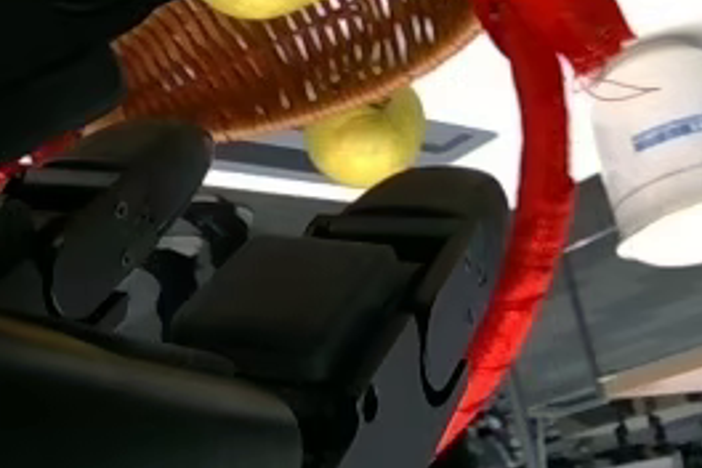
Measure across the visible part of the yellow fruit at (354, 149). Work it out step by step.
Real span ≈ 5.5 cm
Endpoints: (315, 164), (423, 124)
Span in the image = √((423 − 315)² + (164 − 124)²) = 115 px
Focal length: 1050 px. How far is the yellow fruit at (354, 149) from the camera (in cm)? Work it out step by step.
Depth = focal length × real span / span in the image = 1050 × 5.5 / 115 = 50.2 cm
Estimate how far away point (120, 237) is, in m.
0.141
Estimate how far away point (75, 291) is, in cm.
13.1
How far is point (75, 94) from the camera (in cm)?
9.0
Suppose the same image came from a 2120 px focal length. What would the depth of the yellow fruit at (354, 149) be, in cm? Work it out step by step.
Depth = focal length × real span / span in the image = 2120 × 5.5 / 115 = 101.4 cm
